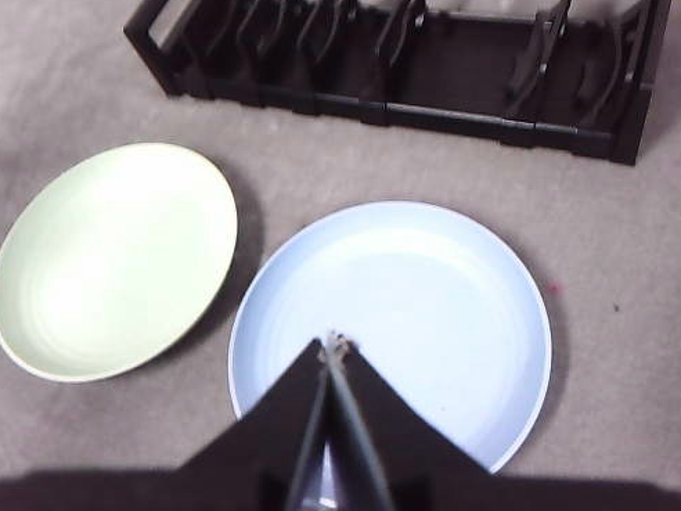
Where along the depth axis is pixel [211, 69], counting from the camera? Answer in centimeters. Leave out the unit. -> 54.8
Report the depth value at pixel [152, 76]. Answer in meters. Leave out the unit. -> 0.590
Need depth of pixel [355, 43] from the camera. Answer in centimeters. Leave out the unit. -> 53.4
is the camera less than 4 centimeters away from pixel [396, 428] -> no
